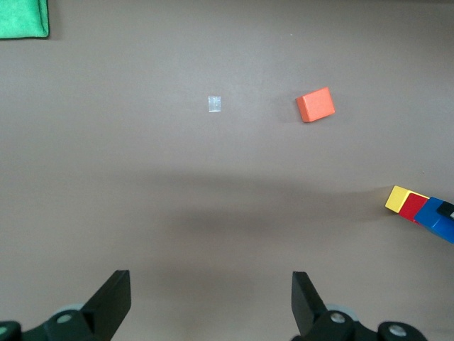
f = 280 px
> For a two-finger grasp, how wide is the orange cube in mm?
~58 mm
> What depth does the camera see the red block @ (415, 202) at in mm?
~502 mm
